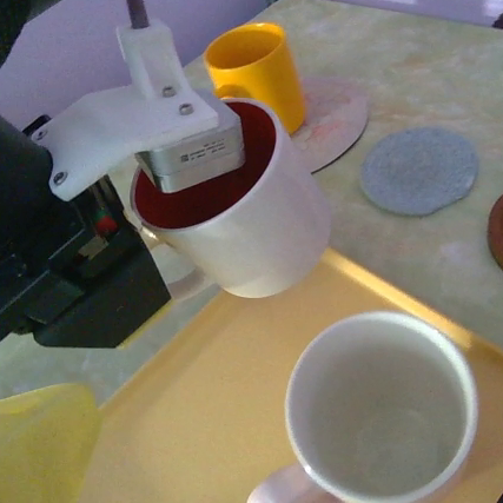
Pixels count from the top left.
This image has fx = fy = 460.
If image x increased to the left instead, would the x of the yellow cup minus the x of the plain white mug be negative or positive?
positive
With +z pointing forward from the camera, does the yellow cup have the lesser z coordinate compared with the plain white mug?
no
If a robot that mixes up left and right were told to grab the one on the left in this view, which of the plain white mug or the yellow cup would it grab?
the plain white mug
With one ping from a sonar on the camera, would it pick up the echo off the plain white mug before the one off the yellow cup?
yes
